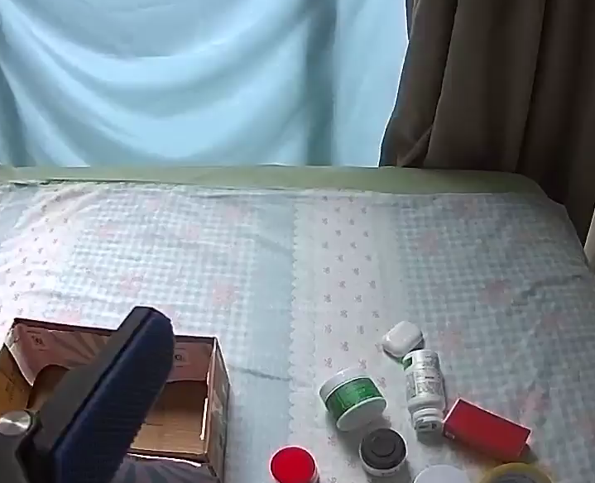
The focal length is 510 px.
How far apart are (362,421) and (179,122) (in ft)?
2.998

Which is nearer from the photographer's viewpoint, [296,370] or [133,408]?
[133,408]

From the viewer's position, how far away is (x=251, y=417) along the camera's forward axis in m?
0.655

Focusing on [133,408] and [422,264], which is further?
[422,264]

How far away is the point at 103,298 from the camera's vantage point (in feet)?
2.677

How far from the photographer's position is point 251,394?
681 mm

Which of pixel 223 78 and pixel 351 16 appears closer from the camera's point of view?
pixel 351 16

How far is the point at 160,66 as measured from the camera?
1.163 metres

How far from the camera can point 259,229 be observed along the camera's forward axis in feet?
3.035

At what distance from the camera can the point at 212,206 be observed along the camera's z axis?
3.193ft

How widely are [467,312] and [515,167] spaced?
0.465 metres

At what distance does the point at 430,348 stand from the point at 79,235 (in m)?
0.676

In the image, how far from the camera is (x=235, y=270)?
856 mm

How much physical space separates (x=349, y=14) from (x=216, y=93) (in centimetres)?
37.8

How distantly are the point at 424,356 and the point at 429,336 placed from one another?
7.8 cm

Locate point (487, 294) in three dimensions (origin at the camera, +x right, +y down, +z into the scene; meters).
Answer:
(0.300, 0.090, 0.770)

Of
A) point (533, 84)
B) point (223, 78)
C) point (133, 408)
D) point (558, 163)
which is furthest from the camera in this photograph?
point (223, 78)

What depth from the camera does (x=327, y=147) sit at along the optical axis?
4.209 ft

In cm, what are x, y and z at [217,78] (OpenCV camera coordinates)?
(-20.2, -38.6, 117.3)

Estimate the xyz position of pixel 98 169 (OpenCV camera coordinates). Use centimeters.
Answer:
(-45.6, -14.8, 108.8)

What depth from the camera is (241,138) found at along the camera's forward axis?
50.28 inches

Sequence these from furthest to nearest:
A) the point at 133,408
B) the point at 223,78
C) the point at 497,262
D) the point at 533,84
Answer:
the point at 223,78, the point at 533,84, the point at 497,262, the point at 133,408

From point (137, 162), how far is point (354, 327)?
0.861 meters
